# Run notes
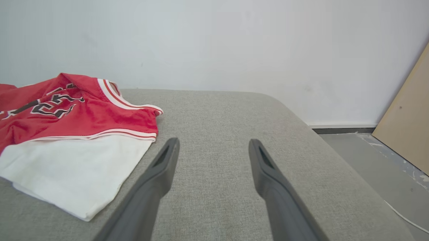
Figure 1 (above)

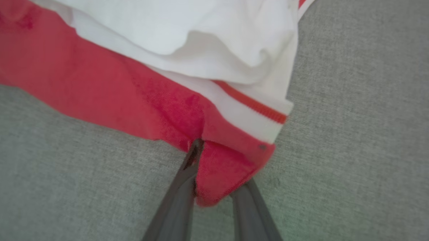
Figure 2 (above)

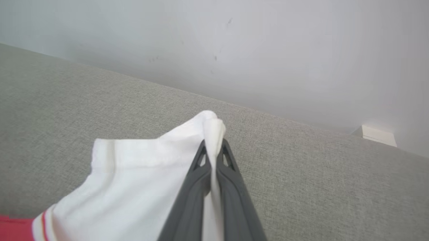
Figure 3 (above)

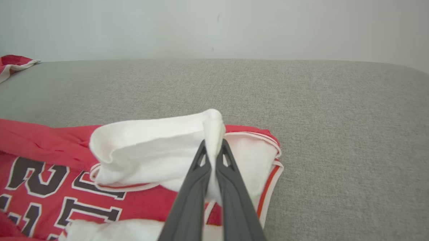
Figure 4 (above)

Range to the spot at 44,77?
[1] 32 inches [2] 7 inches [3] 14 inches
3
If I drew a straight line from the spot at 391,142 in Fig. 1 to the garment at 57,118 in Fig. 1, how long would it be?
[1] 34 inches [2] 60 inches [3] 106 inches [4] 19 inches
2
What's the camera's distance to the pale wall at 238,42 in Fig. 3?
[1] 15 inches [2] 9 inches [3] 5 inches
1
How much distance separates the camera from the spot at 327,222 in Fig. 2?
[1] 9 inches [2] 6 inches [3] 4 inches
3
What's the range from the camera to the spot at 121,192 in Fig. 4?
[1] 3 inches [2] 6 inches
2
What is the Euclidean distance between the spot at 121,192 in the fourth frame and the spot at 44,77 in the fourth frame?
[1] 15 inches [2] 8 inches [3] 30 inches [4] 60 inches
1
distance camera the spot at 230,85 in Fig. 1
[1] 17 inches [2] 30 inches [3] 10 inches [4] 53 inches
2
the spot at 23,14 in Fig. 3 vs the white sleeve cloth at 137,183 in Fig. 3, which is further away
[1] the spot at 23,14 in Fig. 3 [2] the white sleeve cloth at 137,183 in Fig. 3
1
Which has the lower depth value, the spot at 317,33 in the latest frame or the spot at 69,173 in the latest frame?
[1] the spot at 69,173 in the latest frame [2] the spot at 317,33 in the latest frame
1
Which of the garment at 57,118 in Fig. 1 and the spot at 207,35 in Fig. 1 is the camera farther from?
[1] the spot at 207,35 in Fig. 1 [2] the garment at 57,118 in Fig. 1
1
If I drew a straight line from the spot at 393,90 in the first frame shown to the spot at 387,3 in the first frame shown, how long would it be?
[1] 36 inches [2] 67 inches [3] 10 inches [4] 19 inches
4
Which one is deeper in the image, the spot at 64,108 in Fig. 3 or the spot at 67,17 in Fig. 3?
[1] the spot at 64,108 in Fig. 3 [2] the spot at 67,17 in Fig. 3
2
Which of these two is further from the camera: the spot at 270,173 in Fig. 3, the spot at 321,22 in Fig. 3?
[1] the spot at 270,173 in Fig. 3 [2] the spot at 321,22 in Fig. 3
2
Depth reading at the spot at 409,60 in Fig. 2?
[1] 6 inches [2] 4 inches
2
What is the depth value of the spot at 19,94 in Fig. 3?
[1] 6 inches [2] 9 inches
2
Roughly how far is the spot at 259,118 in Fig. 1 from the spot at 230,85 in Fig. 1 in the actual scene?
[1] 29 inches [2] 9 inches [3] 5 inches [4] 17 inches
4
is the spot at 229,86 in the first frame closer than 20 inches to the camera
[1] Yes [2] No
2
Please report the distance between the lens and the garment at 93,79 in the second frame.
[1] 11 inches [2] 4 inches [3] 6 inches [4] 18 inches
2
